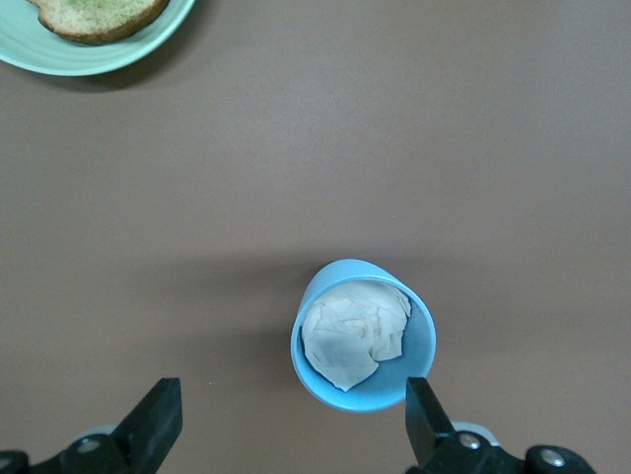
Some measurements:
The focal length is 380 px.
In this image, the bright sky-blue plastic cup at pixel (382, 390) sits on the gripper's right.
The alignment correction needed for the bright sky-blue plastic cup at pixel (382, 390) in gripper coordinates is 0.048 meters right and 0.031 meters down.
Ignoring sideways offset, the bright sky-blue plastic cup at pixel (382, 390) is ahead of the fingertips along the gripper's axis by 0.059 meters.
